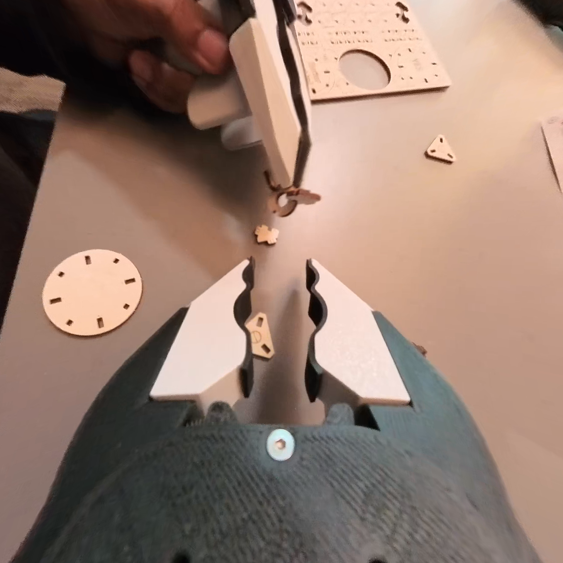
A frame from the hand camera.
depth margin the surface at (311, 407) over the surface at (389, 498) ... 10.9 cm
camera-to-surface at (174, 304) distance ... 15.3 cm
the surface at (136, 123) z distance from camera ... 17.9 cm
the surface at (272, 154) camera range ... 11.5 cm
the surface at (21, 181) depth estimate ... 15.9 cm
